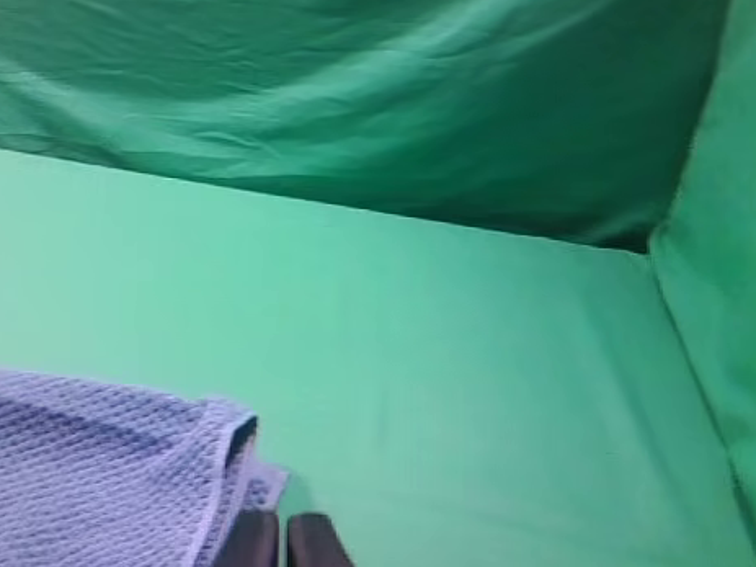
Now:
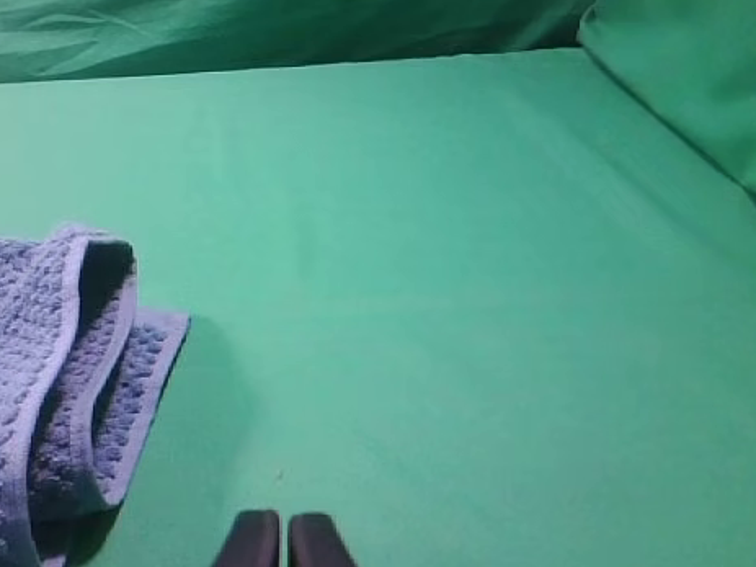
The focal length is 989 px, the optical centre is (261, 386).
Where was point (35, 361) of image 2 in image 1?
[190, 521]
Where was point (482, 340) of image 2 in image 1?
[489, 540]
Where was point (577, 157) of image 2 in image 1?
[599, 386]
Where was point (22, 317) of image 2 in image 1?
[182, 476]
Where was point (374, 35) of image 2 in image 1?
[475, 201]
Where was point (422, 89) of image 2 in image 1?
[499, 283]
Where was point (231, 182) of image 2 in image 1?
[337, 348]
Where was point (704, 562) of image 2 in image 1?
out of view
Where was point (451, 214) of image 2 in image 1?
[493, 419]
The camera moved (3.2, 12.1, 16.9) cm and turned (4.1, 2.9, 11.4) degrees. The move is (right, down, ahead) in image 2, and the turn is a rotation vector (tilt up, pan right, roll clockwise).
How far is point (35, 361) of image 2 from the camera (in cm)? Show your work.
Same point in image 1: (190, 521)
Lens distortion: small
With the camera's turn undone = (190, 521) rotated by (-4.1, -2.9, -11.4) degrees = (174, 611)
Disparity in y = 611 - 361 = 250 px
Pixels from centre = 611 - 386 = 225 px
Depth = (focal length * move down - pixels from centre * move ahead) / disparity = (989 * 12.1 - 225 * 16.9) / 250 = (11966.9 - 3802.5) / 250 = 8164.4 / 250 = 32.7 cm
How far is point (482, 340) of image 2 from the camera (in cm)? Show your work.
Same point in image 1: (489, 540)
Lens distortion: small
With the camera's turn undone = (489, 540) rotated by (-4.1, -2.9, -11.4) degrees = (472, 567)
Disparity in y = 567 - 340 = 227 px
Pixels from centre = 567 - 386 = 181 px
Depth = (focal length * move down - pixels from centre * move ahead) / disparity = (989 * 12.1 - 181 * 16.9) / 227 = (11966.9 - 3058.9) / 227 = 8908 / 227 = 39.2 cm
